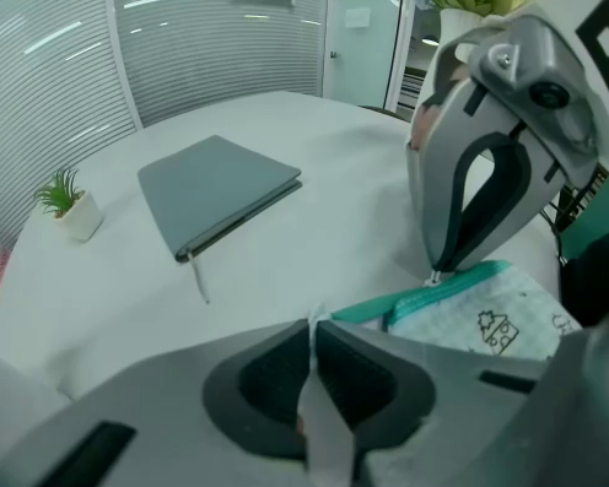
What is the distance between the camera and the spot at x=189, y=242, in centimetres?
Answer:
Approximately 13.7 cm.
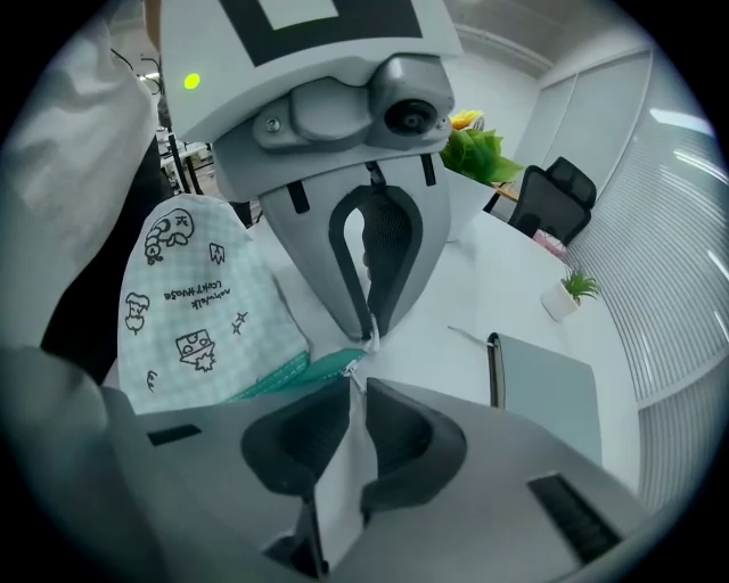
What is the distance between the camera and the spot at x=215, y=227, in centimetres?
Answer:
Approximately 10.6 cm.
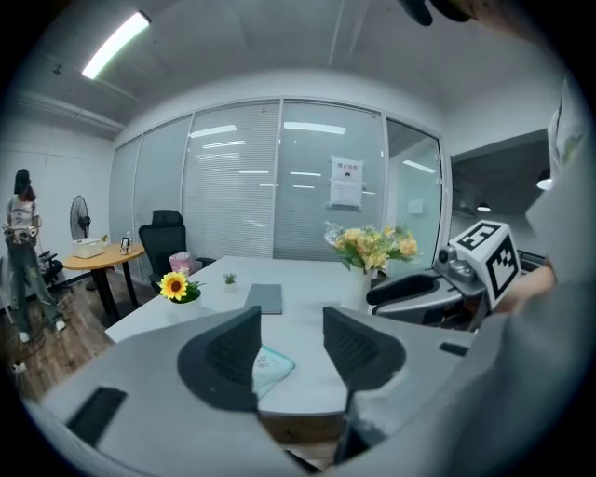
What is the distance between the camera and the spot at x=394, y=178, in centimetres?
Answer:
Approximately 175.1 cm.
